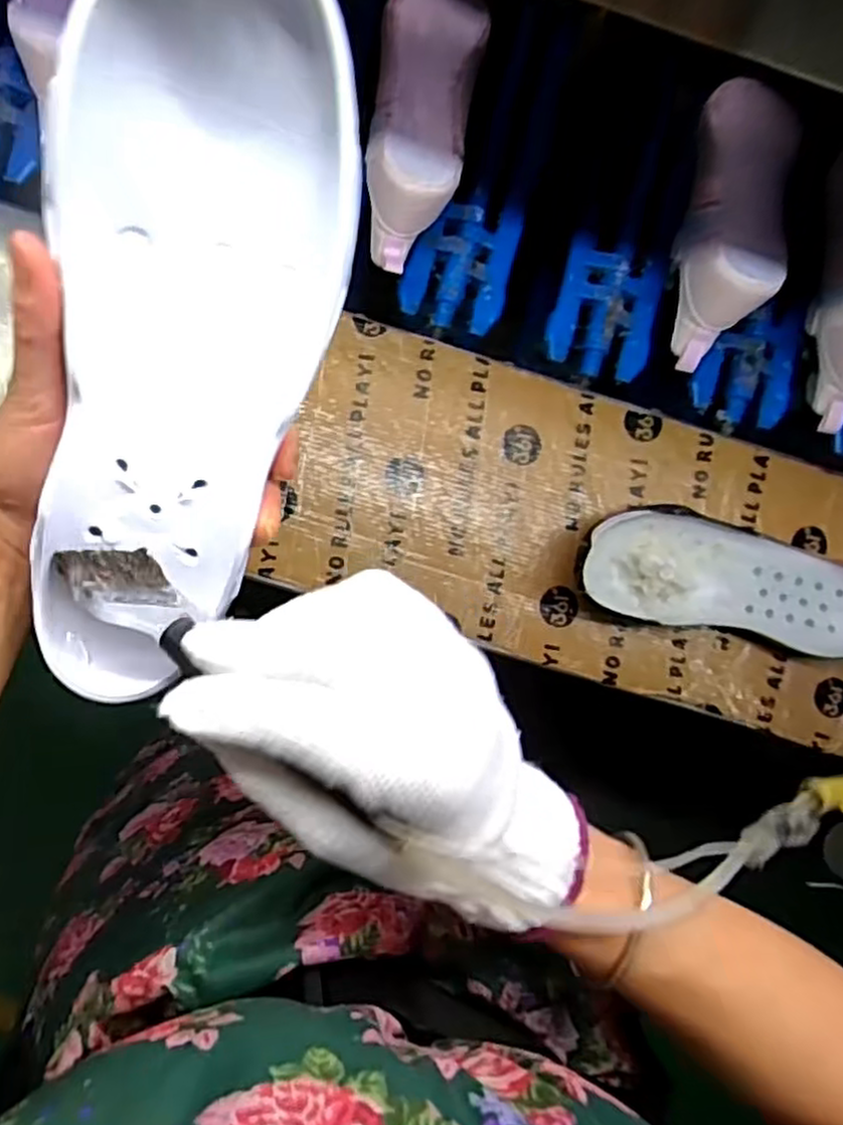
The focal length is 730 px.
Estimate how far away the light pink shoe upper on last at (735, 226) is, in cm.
60.1
